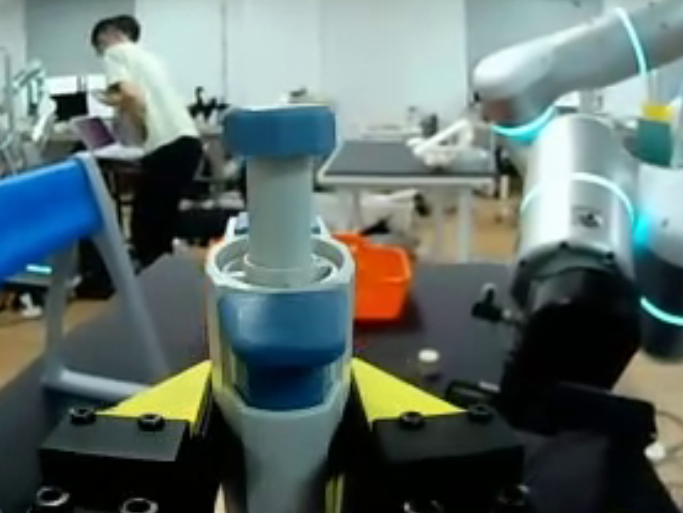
What's the distance from my viewpoint to the pipette @ (277, 368)?
0.08 m

How far does the camera sit from the spot at pixel (388, 18)?
5.10 m

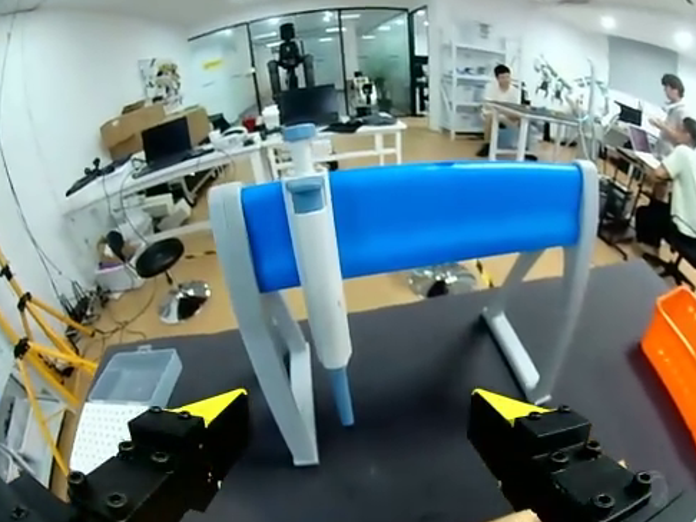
What's the distance from my viewpoint to the white-and-blue pipette @ (315, 269)?
0.16 m

How far does the camera sit from the spot at pixel (194, 200)?
2.86 m

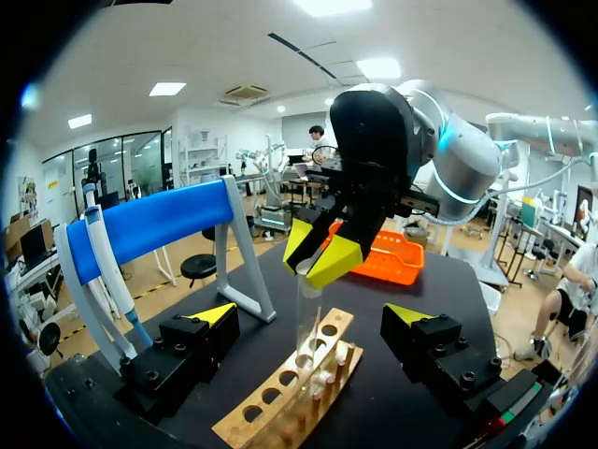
What's the distance from my viewpoint to the blue stand @ (163, 224)?
0.21 m

How far does the camera sit from the spot at pixel (317, 96)?
3.67 m

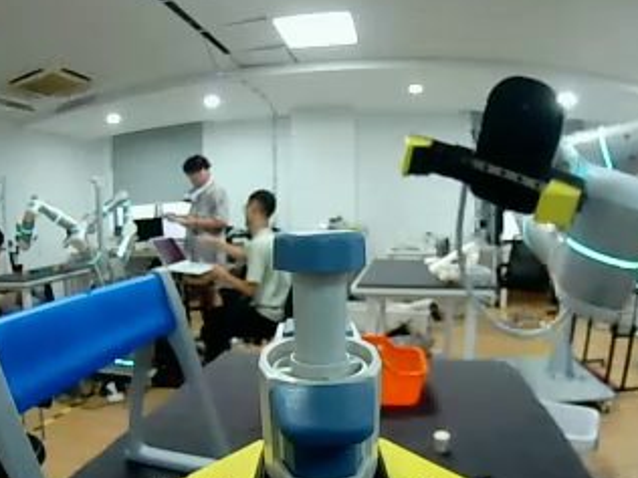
What's the distance from my viewpoint to the spot at pixel (527, 13)?
2.63 m

How far does the camera sit from the spot at pixel (261, 109)?
5.43 m

